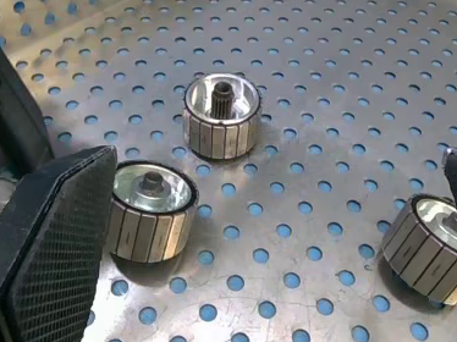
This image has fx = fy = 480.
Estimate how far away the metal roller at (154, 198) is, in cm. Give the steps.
Physical size ≈ 3.6 cm
Edges: (146, 261), (159, 164)
Size in the image = sqrt((159 - 146)^2 + (261 - 164)^2) = 98 px
Distance = focal length * physical size / size in the image = 480 * 3.6 / 98 = 17.6 cm
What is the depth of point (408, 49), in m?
0.279
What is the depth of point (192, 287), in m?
0.177
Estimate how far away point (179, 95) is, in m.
0.244
